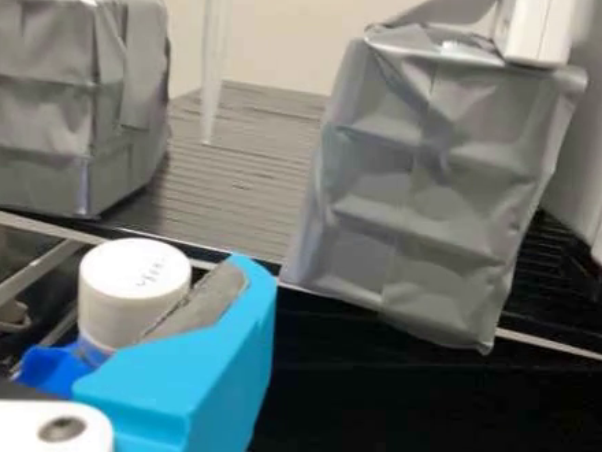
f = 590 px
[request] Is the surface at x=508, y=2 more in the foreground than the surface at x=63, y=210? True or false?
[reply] True.
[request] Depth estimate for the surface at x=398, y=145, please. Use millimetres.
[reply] Around 238 mm.
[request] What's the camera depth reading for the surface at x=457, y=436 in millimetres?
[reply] Around 473 mm.
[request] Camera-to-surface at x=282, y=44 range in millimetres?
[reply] Around 805 mm.
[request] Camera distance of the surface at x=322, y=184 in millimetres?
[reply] Around 252 mm.
